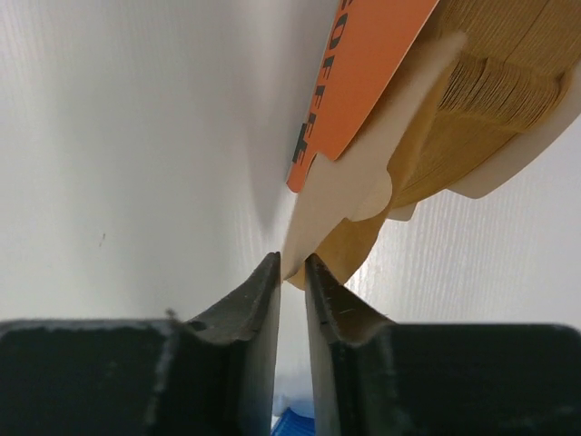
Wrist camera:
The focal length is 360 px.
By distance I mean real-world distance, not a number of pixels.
how far the spot at (34, 165) from the spot at (60, 272)
Roughly is fine. Don't use digits.

Seven centimetres.

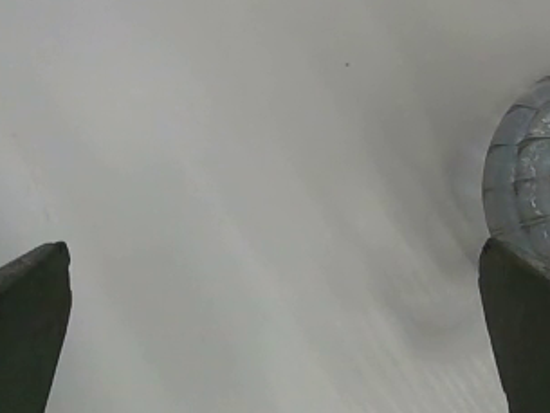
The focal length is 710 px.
how far the spot at (498, 390) from the spot at (168, 123)
Roughly is fine. Don't use digits.

Eighteen centimetres.

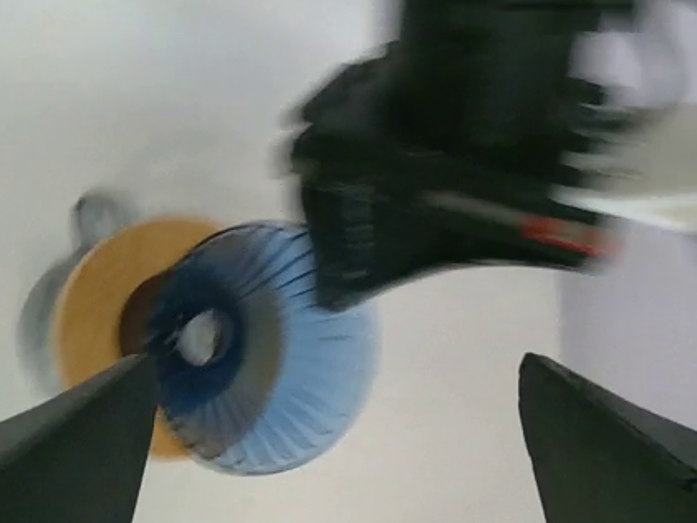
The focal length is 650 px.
how far the spot at (499, 393) from the spot at (273, 10)
Roughly is fine. Don't use digits.

Thirty-nine centimetres.

